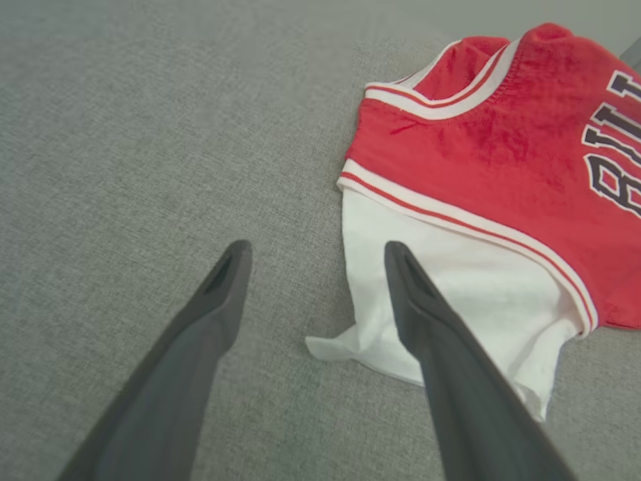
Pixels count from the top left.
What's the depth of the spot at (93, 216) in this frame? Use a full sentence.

Looking through the camera, the spot at (93, 216) is about 136 mm away.

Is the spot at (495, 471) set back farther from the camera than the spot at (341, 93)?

no

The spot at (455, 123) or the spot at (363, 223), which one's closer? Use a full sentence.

Between the spot at (363, 223) and the spot at (455, 123), the one more in the foreground is the spot at (363, 223).

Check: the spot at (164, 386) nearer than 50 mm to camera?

no

